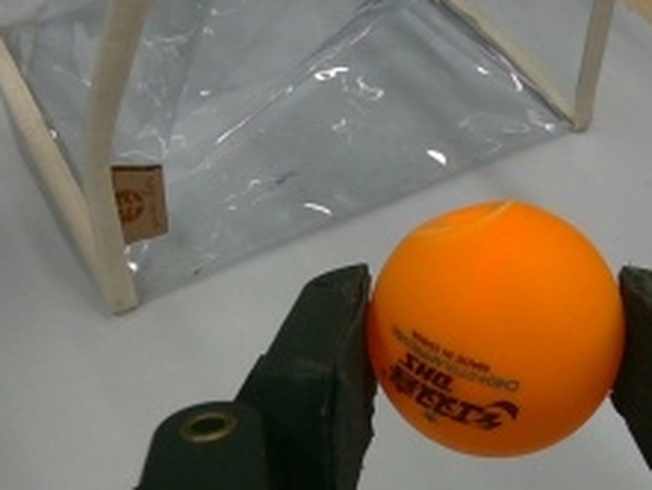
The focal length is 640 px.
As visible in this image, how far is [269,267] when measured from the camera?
0.280 meters

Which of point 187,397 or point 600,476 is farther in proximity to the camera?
point 187,397

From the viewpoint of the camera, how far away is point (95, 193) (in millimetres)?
241

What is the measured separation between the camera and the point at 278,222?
0.295m

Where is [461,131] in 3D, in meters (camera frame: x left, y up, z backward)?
(-0.071, 0.059, -0.331)

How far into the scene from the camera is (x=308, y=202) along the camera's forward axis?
302 mm

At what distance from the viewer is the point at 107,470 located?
0.229 meters

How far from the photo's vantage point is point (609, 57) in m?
0.371

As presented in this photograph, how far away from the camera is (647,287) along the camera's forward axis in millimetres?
80

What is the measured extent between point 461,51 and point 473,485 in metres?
0.254

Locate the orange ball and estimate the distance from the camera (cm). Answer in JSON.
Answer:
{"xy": [497, 329], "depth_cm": 7.0}

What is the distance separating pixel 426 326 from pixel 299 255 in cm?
21.1

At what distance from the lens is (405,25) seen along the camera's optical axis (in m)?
0.390

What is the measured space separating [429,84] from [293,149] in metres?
0.089

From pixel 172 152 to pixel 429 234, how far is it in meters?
0.260

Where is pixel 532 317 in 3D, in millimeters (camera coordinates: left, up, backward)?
(-23, -8, -70)

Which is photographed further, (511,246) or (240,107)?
(240,107)

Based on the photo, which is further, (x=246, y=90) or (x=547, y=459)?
(x=246, y=90)
